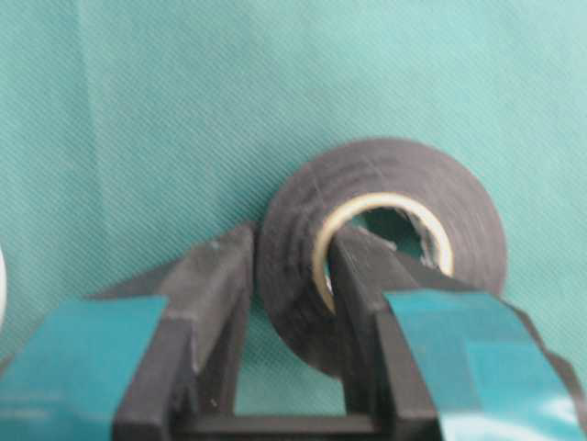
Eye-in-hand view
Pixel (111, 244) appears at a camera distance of 16 cm.
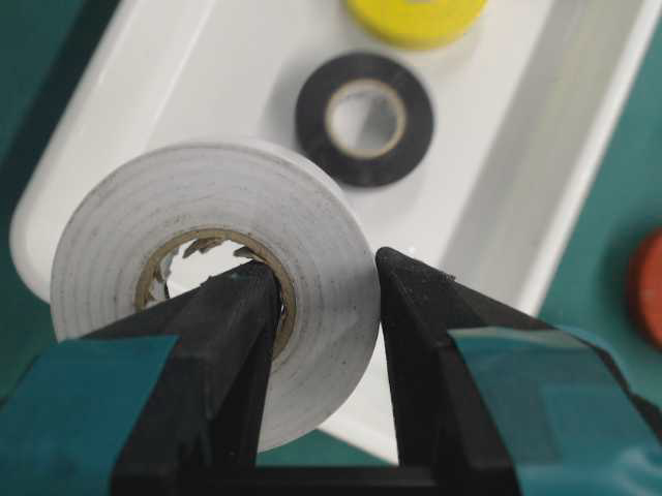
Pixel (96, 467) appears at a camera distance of 7 cm.
